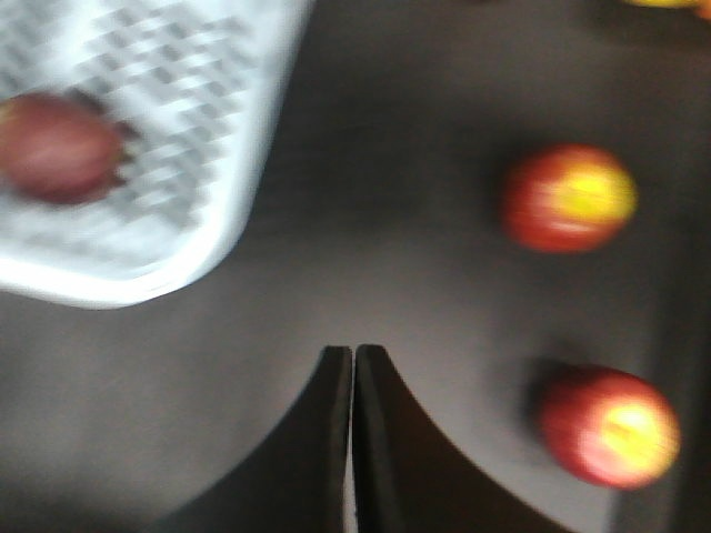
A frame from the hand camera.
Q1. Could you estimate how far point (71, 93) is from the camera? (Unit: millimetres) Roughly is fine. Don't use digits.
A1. four hundred five millimetres

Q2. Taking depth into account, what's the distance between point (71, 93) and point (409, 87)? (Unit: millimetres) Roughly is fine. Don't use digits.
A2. two hundred fifty-six millimetres

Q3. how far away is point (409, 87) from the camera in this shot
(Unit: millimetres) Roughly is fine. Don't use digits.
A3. four hundred fifty millimetres

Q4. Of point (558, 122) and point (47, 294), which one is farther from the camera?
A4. point (558, 122)

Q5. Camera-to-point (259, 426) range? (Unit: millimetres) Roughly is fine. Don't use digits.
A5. three hundred ninety-five millimetres

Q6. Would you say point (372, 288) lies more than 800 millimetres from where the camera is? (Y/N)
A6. N

